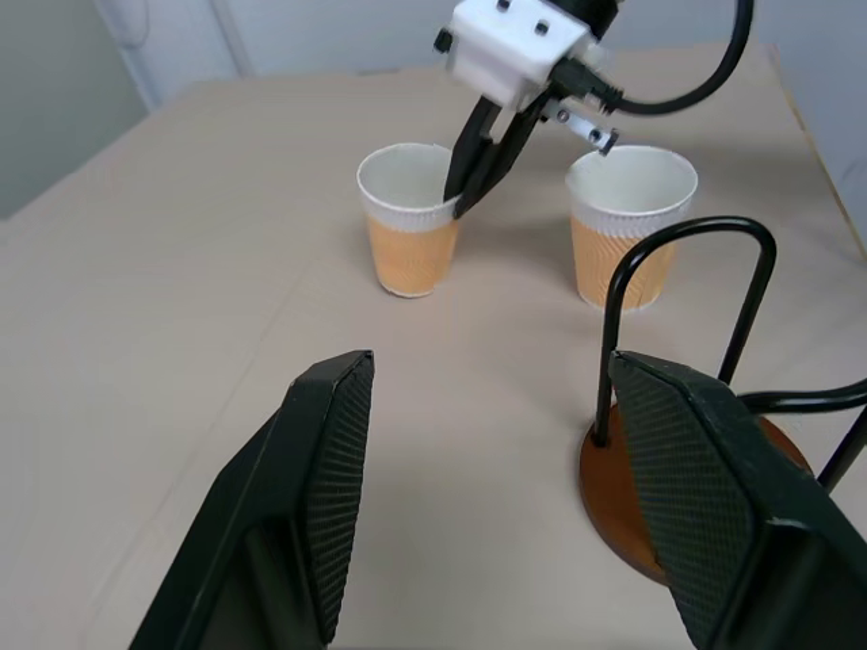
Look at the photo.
Can u tell how long the cup at (401, 176) is
Report lengths in centimeters.
Answer:
Looks like 10.7 centimeters.
Looking at this photo, what's the depth of the cup at (401, 176)? Report lengths in centimeters.
Answer:
It's about 38.1 centimeters away.
Would you mind estimating how wide the cup at (401, 176) is? Report lengths in centimeters.
Answer:
Close to 5.6 centimeters.
